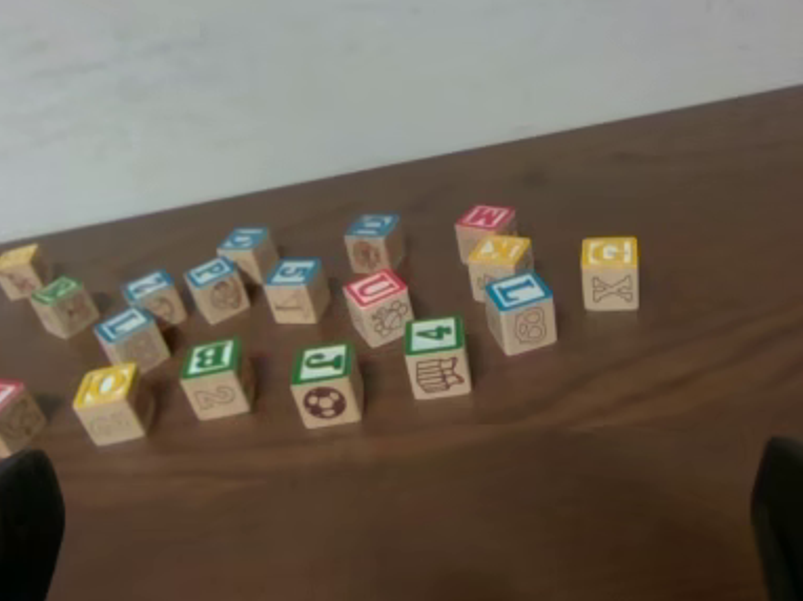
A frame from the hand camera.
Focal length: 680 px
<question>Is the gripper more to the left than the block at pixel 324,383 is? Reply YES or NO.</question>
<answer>NO</answer>
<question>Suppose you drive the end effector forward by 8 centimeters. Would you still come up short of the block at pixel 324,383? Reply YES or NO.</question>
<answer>YES</answer>
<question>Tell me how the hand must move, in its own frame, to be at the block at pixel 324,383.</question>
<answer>left 3.6 centimeters, then down 12.4 centimeters, then forward 21.0 centimeters</answer>
